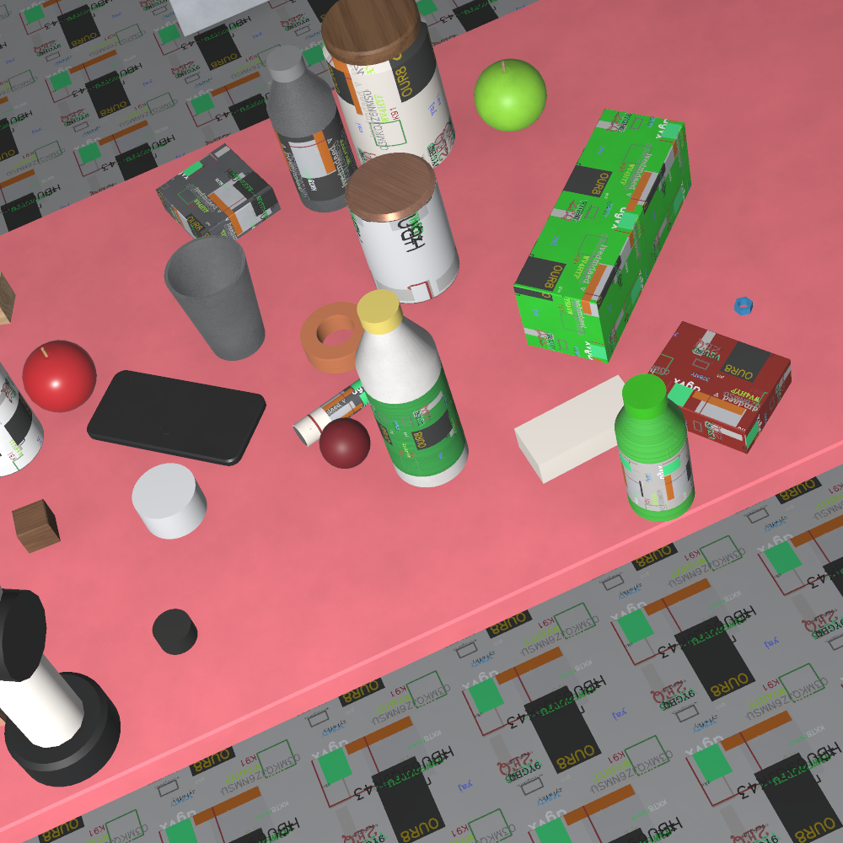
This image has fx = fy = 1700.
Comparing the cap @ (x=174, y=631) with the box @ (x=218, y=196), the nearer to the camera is the cap.
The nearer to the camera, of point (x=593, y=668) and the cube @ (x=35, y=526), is the cube @ (x=35, y=526).
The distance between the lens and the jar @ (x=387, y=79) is 1.40 meters.
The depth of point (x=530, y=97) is 1.47 meters.
